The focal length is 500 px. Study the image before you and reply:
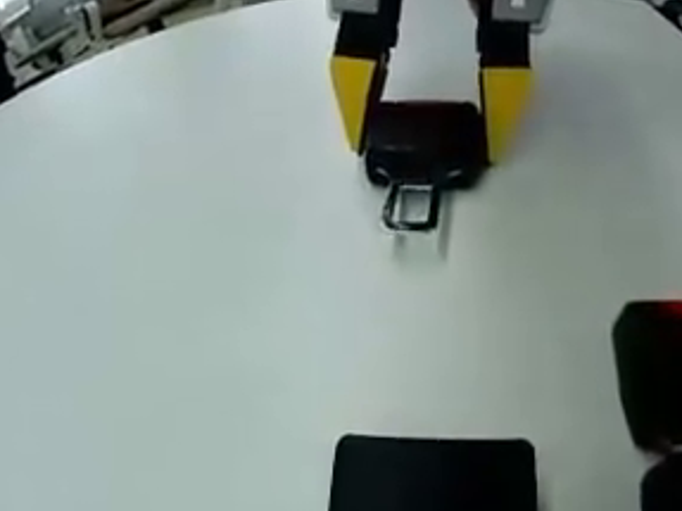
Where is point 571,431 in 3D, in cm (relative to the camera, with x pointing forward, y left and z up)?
(13.4, -7.0, -5.1)

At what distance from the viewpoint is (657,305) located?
12.7cm

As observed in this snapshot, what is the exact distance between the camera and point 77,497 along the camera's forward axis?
0.488 ft

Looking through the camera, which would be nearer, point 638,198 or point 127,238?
point 638,198

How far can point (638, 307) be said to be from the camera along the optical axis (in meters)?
0.130

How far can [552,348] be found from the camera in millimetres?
156

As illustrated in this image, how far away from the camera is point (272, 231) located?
8.72 inches

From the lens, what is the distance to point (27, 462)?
0.164m

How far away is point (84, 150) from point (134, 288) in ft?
0.629

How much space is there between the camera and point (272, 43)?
1.362ft

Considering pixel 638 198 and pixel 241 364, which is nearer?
pixel 241 364

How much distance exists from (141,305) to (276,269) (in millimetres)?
62

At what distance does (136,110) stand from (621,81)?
0.349 metres

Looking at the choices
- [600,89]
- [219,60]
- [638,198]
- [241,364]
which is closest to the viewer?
[241,364]

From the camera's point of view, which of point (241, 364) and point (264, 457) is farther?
point (241, 364)

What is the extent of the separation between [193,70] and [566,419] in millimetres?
400

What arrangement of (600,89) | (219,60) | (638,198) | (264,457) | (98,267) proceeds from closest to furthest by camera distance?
1. (264,457)
2. (638,198)
3. (98,267)
4. (600,89)
5. (219,60)

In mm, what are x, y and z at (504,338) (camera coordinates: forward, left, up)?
(162, -55, -27)

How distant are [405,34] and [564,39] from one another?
0.407 ft

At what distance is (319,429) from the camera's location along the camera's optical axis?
5.92 inches

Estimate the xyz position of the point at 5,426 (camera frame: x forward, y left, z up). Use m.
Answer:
(0.179, 0.151, -0.060)

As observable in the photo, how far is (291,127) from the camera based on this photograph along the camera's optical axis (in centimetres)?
28.7

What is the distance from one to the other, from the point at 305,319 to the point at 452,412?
0.211 feet
